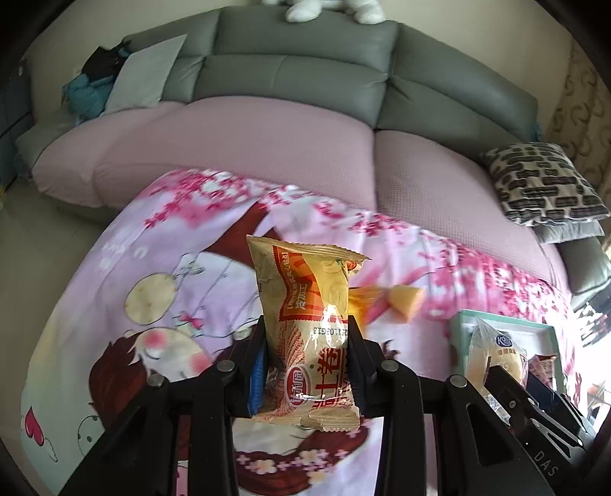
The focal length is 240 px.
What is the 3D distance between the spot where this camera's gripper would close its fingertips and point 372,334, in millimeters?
138

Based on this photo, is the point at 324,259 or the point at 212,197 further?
the point at 212,197

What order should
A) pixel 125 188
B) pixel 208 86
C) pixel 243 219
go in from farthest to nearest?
pixel 208 86 → pixel 125 188 → pixel 243 219

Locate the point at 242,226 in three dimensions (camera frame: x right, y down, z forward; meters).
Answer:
(-0.079, -0.046, 0.292)

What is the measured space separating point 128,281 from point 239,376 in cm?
23.2

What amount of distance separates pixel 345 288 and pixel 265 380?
0.06 m

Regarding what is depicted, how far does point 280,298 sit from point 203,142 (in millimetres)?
501

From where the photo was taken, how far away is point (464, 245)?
1.170 feet

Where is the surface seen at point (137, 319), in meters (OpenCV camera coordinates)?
(-0.174, 0.060, 0.194)

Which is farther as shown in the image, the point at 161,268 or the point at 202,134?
the point at 202,134

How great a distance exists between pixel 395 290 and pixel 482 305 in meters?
0.16

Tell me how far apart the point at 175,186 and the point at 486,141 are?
3.379 feet

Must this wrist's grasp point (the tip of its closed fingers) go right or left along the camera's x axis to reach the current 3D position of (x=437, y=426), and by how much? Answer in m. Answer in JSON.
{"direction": "right", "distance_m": 0.047}

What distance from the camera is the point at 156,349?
0.18 m

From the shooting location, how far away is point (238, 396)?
0.223 feet

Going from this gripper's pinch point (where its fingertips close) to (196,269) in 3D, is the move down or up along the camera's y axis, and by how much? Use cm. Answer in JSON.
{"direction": "up", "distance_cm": 2.7}

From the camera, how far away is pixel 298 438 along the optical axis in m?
0.17

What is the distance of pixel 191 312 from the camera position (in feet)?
0.70

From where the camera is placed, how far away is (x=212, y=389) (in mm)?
64

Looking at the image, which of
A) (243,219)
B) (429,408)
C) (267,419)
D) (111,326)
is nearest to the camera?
(429,408)

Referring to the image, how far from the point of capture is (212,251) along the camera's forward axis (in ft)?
0.85

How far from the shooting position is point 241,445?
15.5cm

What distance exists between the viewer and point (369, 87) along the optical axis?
2.187ft

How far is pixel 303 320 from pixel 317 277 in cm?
2.0

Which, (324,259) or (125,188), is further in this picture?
(125,188)

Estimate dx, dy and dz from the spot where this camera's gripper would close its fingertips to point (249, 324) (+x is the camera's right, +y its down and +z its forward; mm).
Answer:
(-54, 27, 91)

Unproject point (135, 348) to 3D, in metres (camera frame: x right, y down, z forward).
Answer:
(-0.169, 0.085, 0.178)
